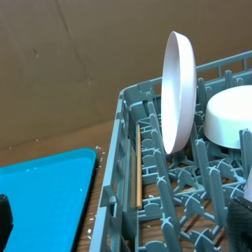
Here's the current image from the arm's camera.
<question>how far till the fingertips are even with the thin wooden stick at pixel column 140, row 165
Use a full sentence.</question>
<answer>The thin wooden stick at pixel column 140, row 165 lies ahead of the gripper tips, along the gripper axis, by 25.0 cm.</answer>
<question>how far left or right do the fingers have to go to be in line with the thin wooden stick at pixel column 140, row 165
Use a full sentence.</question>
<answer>Taken left-right from the claw, the thin wooden stick at pixel column 140, row 165 is located 3.5 cm right.</answer>
